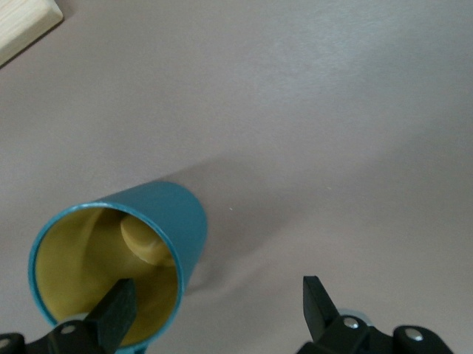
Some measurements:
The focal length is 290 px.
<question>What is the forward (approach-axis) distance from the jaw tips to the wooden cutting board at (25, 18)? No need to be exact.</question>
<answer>approx. 3in</answer>
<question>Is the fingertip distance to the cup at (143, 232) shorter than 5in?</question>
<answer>yes</answer>
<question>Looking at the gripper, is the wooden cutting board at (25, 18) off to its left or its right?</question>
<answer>left</answer>
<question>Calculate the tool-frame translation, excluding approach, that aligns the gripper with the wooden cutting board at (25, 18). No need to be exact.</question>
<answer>6in to the left; 7in up</answer>
